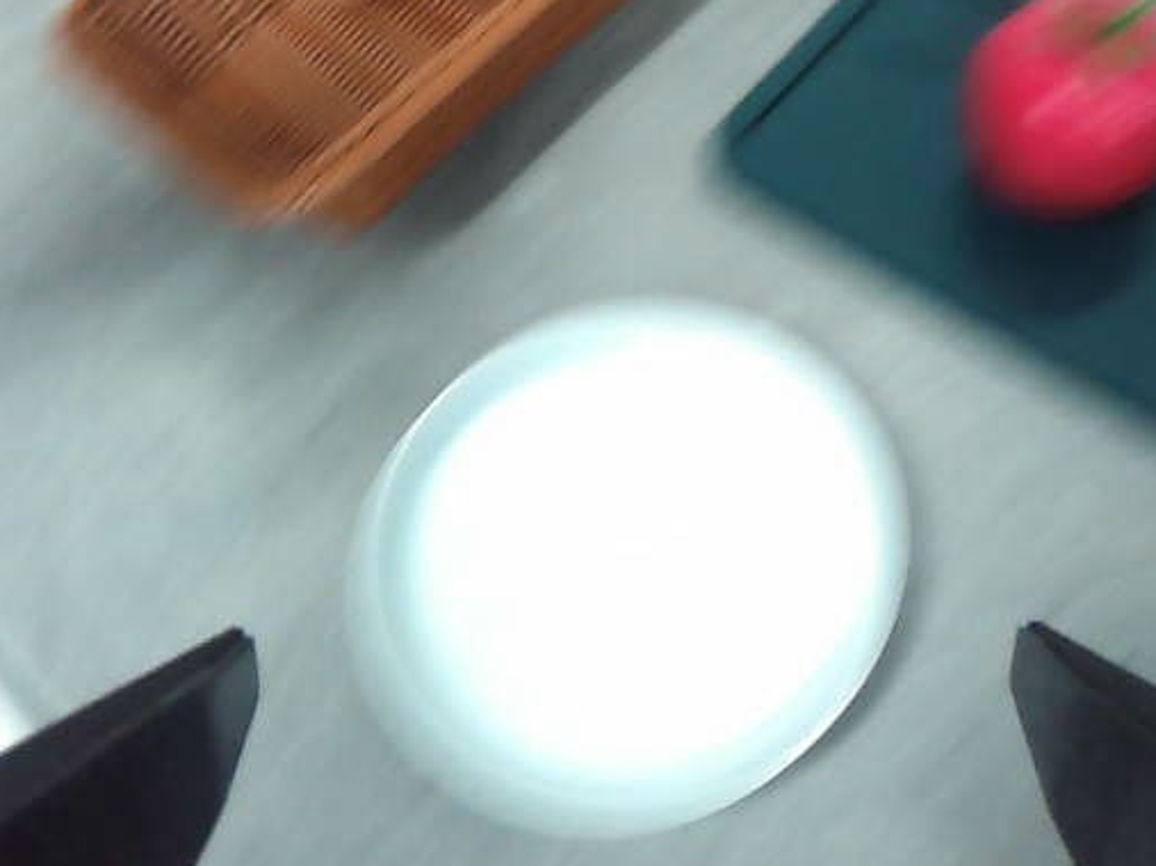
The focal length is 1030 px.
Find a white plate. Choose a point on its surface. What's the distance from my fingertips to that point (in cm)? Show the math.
Where the fingertips would meet: pixel (642, 658), depth ≈ 12.3 cm
White plate: pixel (632, 541), depth ≈ 36.8 cm
Forward = object depth − fingertip depth = 36.8 − 12.3 = 24.5 cm
Right of the fingertips ≈ -0.1 cm
Down from the fingertips ≈ 1.7 cm
Total distance = √(forward² + right² + down²) = √(24.5² + (-0.1)² + 1.7²) = 24.6 cm
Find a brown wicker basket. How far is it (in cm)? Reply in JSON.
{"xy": [304, 105], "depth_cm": 48.7}
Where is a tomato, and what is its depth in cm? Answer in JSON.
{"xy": [1095, 83], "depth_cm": 34.2}
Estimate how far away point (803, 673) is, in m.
0.336
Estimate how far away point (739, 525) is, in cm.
36.3
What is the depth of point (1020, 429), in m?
0.363
